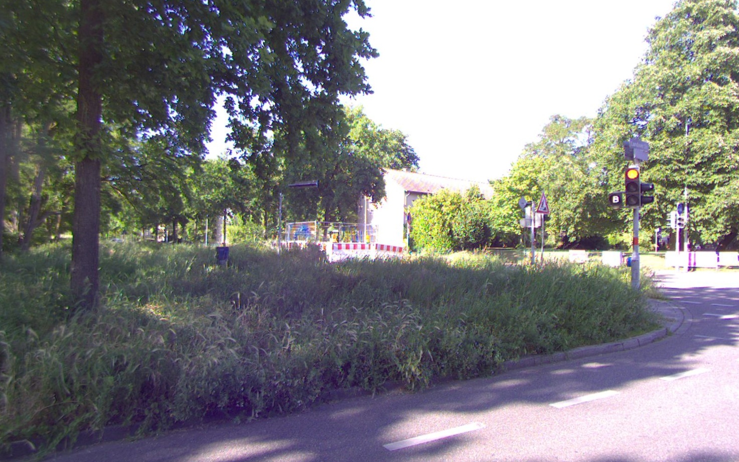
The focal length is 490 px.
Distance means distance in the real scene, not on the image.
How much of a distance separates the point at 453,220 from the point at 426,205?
2946 mm

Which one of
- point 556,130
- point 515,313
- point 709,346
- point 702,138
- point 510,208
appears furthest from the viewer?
point 556,130

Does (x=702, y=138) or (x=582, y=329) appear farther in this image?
(x=702, y=138)

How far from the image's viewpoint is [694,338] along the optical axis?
808cm

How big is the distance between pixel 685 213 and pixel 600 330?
26.7m

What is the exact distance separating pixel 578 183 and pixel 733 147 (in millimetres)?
7959

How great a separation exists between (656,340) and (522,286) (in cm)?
215

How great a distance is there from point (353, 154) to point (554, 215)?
54.7 ft

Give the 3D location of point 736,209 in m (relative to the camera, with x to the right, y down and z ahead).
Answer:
(19.44, -1.08, 27.12)

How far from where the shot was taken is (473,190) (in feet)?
197

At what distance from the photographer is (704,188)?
96.6 ft

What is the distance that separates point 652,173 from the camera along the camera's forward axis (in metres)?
29.5

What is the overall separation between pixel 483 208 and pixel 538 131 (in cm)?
1660

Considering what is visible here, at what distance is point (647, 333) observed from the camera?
27.3 feet

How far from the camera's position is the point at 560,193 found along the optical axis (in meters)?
33.4

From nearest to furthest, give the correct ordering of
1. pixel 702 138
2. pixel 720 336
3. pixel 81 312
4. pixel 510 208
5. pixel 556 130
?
pixel 81 312 < pixel 720 336 < pixel 702 138 < pixel 510 208 < pixel 556 130

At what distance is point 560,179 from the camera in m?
34.3

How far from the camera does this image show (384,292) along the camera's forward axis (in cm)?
811

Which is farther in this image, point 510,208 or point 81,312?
point 510,208

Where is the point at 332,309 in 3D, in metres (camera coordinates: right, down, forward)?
(-0.50, 1.00, 6.48)

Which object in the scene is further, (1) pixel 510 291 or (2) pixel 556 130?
(2) pixel 556 130

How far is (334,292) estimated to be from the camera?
8.39m

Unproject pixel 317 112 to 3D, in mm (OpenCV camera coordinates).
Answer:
(-677, -1455, 6329)
